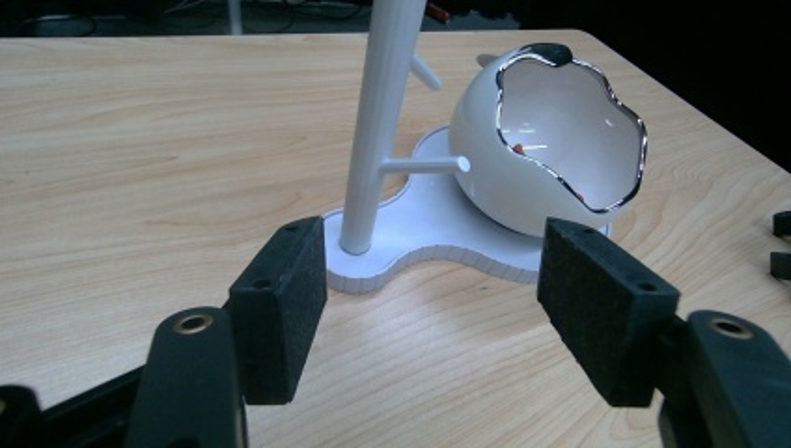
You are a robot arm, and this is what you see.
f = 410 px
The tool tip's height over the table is thirteen centimetres.
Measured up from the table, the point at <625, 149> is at seven centimetres.
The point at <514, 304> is zero centimetres above the table.
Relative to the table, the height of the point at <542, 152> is four centimetres.
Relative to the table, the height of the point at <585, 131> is six centimetres.
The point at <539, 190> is eight centimetres above the table.
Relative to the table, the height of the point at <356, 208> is five centimetres.
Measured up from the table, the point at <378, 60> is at fourteen centimetres.
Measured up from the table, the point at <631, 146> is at eight centimetres.
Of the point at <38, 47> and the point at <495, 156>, the point at <38, 47> is lower.
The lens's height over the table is twenty-two centimetres.
